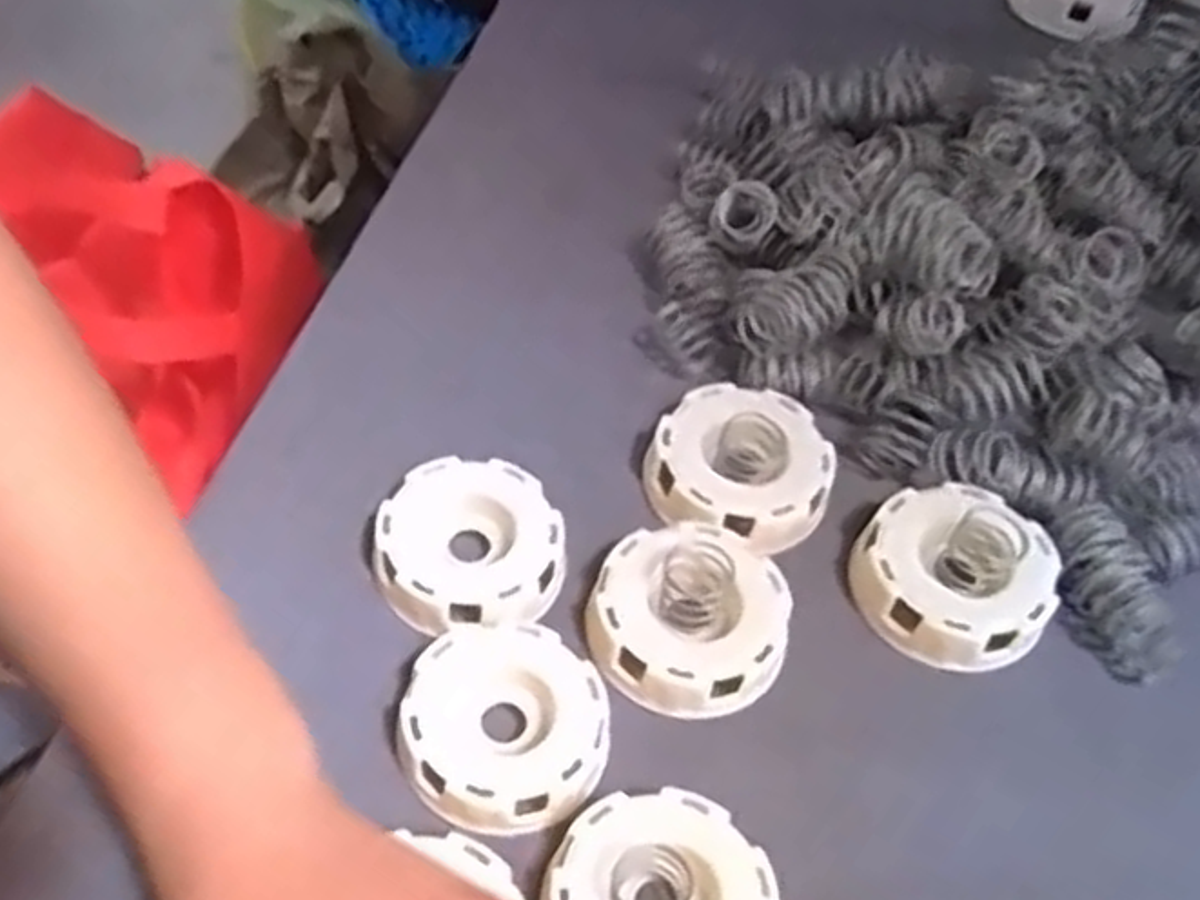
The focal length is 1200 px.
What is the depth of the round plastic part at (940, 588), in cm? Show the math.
Opposite edges: (846, 573), (1061, 573)
Actual size ≈ 7.5 cm
Size in the image = 1061 - 846 = 215 px
Distance = focal length * actual size / size in the image = 1200 * 7.5 / 215 = 41.9 cm
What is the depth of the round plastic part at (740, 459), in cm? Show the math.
Opposite edges: (651, 436), (829, 497)
Actual size ≈ 7.0 cm
Size in the image = sqrt((829 - 651)^2 + (497 - 436)^2) = 188 px
Distance = focal length * actual size / size in the image = 1200 * 7.0 / 188 = 44.7 cm
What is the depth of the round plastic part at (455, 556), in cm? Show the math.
Opposite edges: (367, 545), (565, 545)
Actual size ≈ 7.0 cm
Size in the image = 565 - 367 = 198 px
Distance = focal length * actual size / size in the image = 1200 * 7.0 / 198 = 42.4 cm
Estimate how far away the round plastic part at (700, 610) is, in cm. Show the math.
Opposite edges: (584, 622), (790, 622)
Actual size ≈ 7.0 cm
Size in the image = 790 - 584 = 206 px
Distance = focal length * actual size / size in the image = 1200 * 7.0 / 206 = 40.8 cm
